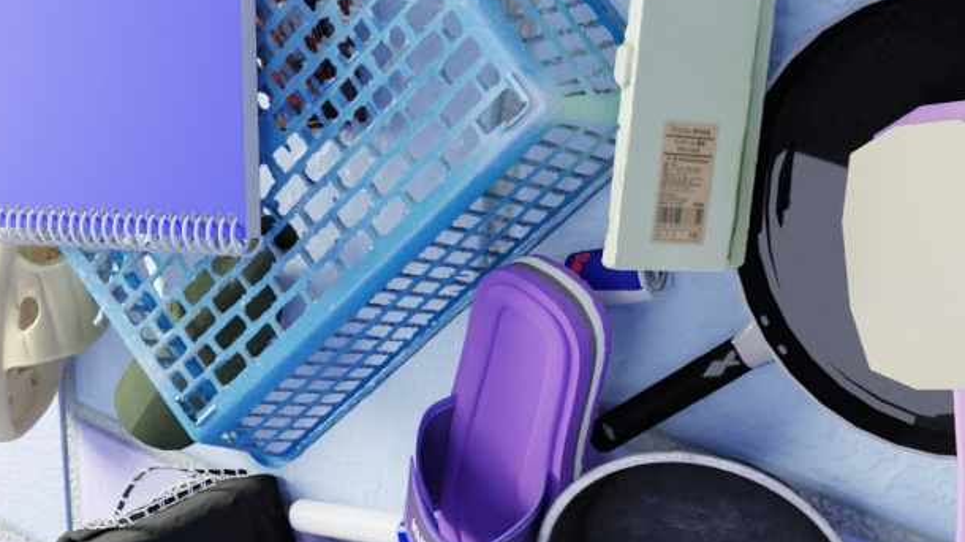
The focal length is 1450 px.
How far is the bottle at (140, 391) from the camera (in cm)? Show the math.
Opposite edges: (294, 229), (133, 436)
Physical span: about 17.9 cm
Span in pixels = sqrt((294 - 133)^2 + (436 - 229)^2) = 262 px
Distance = focal length * physical span / span in pixels = 1450 * 17.9 / 262 = 99.1 cm
